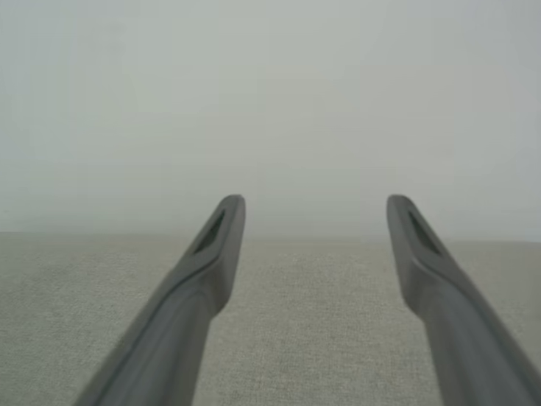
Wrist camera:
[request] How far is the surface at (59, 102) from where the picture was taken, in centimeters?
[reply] Its depth is about 68.6 centimeters.
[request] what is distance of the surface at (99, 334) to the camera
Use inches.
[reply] It's about 14.3 inches away.
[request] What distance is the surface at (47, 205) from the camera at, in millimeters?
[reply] The surface at (47, 205) sits about 811 millimeters away.
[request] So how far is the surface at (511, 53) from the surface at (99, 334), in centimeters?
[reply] Approximately 62.4 centimeters.
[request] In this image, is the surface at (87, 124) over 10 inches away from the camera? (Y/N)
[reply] Y.
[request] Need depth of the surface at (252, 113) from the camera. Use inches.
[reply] I'd say 24.0 inches.
